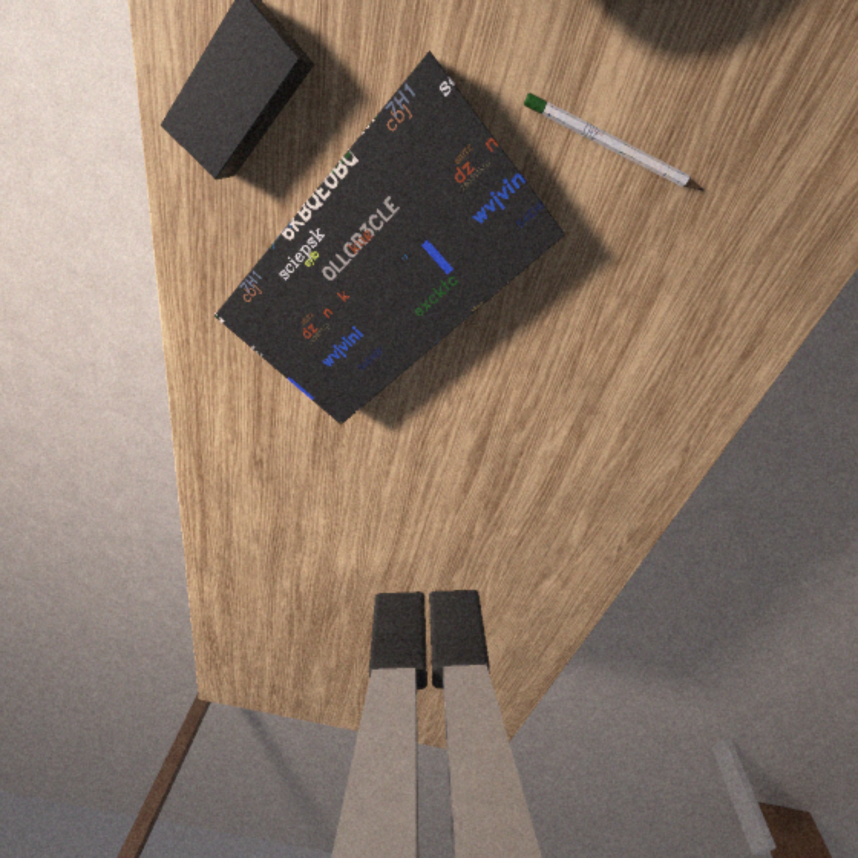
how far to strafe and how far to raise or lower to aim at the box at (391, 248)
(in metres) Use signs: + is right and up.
-0.02, 0.03
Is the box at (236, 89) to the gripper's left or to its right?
left
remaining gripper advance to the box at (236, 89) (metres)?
0.28
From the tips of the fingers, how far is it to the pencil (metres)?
0.32
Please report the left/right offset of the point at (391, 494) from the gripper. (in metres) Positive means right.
-0.03
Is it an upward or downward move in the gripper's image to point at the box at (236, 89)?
up
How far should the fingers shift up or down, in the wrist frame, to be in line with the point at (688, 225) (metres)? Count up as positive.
0.04
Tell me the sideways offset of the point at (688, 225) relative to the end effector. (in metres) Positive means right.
0.19
